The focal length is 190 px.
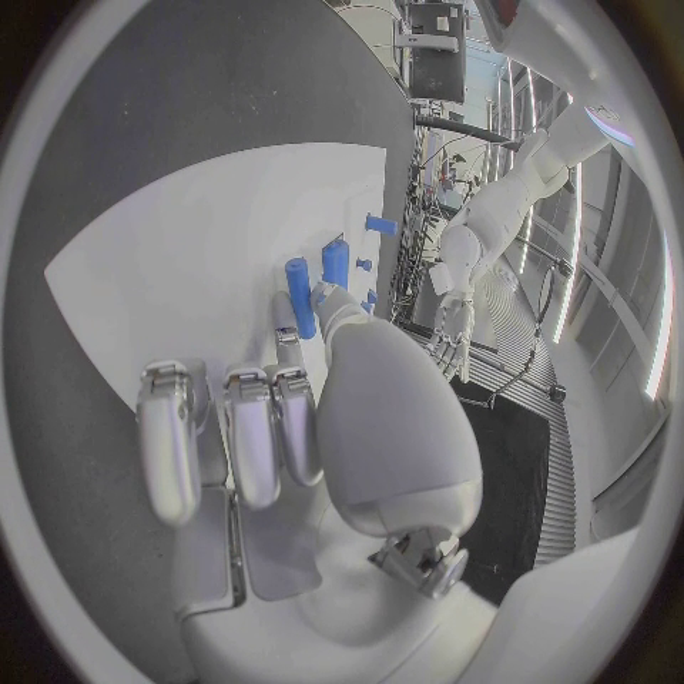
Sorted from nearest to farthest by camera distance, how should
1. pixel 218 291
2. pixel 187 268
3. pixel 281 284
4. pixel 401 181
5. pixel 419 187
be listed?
pixel 187 268, pixel 218 291, pixel 281 284, pixel 401 181, pixel 419 187

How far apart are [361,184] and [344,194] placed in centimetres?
5.1

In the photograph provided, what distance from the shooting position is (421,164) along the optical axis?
1.746 feet

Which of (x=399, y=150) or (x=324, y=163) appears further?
(x=399, y=150)

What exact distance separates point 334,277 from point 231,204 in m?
0.100

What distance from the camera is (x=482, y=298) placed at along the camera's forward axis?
2.512 feet

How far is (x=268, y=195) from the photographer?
107 millimetres

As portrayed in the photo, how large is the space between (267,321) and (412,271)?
779 mm

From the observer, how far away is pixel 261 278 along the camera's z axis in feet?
0.402

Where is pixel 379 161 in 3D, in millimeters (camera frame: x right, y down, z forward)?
(71, -235, 256)

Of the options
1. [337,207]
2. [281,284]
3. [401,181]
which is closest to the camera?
[281,284]

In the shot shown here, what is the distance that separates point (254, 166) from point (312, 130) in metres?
0.070

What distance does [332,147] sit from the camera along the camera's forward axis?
0.488ft

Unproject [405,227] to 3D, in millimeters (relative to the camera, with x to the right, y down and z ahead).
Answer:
(240, -318, 597)

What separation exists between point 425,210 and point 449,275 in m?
0.551

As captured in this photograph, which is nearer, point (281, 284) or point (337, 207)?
point (281, 284)

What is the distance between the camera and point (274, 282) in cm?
13.5

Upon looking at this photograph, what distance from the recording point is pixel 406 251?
0.670 meters

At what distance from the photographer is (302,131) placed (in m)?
0.113

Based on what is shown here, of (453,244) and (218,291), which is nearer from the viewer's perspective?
(218,291)

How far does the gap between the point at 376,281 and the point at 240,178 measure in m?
0.349

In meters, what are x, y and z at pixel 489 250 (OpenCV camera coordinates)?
(0.302, -0.145, 0.290)

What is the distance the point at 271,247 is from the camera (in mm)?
123
